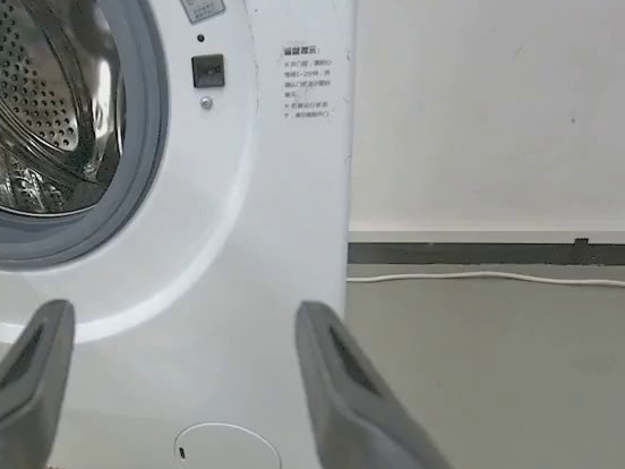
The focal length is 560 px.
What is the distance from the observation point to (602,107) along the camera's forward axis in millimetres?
925

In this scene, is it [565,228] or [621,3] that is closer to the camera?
[621,3]

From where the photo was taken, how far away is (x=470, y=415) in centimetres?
75.4

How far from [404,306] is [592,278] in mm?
301

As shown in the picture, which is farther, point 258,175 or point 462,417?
point 462,417

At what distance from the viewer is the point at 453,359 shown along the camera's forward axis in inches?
33.25

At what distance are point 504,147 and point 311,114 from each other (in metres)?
0.633

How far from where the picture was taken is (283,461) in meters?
0.559

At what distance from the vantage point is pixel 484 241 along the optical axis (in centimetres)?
101.5

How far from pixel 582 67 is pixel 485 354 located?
0.421 m

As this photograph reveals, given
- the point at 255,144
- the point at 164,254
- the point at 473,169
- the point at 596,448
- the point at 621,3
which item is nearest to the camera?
the point at 255,144

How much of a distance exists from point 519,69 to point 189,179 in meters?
0.628

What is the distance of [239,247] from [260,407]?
0.578ft

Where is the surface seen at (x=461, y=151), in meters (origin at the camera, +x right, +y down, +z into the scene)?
(0.221, -0.127, 0.954)

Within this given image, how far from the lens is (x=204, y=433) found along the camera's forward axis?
54.5 cm

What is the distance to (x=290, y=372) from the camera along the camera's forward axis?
1.632ft

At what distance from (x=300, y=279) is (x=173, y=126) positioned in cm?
15.4

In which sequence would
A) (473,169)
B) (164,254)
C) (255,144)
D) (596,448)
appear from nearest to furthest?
(255,144)
(164,254)
(596,448)
(473,169)

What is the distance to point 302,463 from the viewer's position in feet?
1.828

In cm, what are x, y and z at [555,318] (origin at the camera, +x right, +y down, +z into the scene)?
(35.2, 12.9, 92.6)

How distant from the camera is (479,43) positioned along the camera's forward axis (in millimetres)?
881

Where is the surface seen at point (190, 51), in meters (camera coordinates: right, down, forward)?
(-0.084, -0.127, 0.387)
